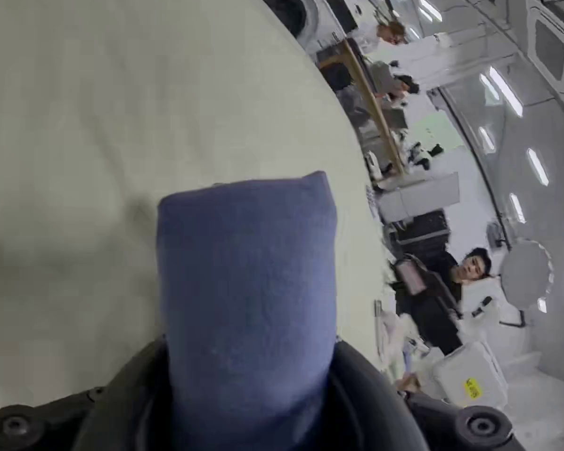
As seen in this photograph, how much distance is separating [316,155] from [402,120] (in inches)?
86.69

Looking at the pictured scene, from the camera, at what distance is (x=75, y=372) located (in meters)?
0.108

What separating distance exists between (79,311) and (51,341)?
2.6 centimetres

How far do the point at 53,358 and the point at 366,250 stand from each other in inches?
31.22

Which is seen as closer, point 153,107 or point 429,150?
point 153,107

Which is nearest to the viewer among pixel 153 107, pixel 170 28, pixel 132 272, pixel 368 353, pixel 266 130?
pixel 132 272

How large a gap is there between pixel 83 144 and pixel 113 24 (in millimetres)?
136

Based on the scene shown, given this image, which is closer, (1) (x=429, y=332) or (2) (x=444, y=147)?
(1) (x=429, y=332)

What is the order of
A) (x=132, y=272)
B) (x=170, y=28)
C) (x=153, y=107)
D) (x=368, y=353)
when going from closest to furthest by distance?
1. (x=132, y=272)
2. (x=153, y=107)
3. (x=170, y=28)
4. (x=368, y=353)

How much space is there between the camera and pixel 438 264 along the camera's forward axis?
1735mm

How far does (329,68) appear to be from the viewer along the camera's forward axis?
81.60 inches

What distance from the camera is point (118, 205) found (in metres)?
0.158

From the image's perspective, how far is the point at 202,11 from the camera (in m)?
0.310

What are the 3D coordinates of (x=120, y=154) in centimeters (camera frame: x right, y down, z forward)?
(-11.5, -5.1, 16.5)

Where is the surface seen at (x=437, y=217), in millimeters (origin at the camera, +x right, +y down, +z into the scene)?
(3427, -128, 5312)

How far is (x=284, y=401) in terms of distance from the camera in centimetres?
7.1

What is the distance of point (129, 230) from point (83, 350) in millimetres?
85

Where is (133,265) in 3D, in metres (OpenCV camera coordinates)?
(-0.098, 0.029, 0.160)

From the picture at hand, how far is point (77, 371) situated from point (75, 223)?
0.295 feet

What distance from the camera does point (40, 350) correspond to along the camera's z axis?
94 millimetres

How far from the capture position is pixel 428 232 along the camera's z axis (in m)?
5.411

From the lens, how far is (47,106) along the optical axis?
115mm

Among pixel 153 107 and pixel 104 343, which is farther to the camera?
pixel 153 107
